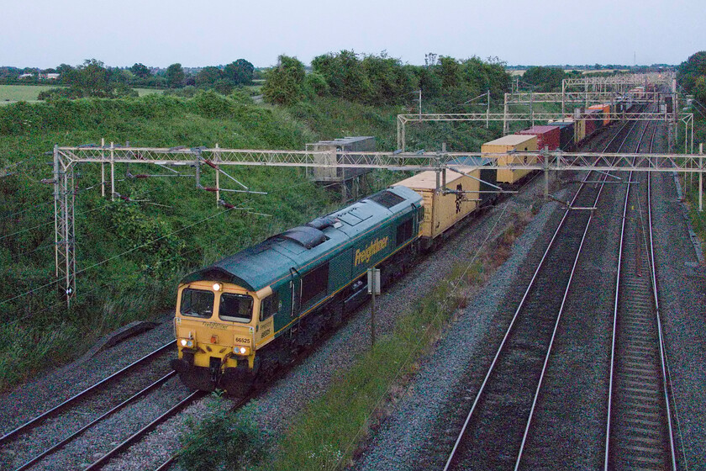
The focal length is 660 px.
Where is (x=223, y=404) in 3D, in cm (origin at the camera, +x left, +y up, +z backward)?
(268, -347, -1368)

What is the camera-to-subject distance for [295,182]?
35062 mm

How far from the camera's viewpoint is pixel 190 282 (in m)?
14.1

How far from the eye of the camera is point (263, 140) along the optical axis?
39.9m

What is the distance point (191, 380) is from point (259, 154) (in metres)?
23.3

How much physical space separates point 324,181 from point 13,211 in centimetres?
1636

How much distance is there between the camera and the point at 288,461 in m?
11.4

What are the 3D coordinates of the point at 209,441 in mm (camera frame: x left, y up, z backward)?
(2241, -3213, -10375)

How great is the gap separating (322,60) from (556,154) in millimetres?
41196

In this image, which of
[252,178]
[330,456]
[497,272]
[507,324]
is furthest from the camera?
[252,178]

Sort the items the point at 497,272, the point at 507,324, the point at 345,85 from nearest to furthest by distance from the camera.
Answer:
1. the point at 507,324
2. the point at 497,272
3. the point at 345,85

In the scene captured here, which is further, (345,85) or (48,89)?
(345,85)

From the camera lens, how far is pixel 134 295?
20875 millimetres

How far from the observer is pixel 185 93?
188 ft

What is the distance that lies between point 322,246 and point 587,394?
714cm

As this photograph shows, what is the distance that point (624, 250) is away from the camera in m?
26.9

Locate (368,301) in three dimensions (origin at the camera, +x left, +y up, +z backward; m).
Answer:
(-0.50, -2.11, -21.19)

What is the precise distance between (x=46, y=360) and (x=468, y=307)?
11.9 metres

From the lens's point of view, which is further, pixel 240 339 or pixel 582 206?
pixel 582 206

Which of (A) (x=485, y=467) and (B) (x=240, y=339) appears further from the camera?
(B) (x=240, y=339)

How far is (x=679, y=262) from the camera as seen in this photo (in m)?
24.9

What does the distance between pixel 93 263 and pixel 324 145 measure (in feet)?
49.8

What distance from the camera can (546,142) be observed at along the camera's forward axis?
1727 inches
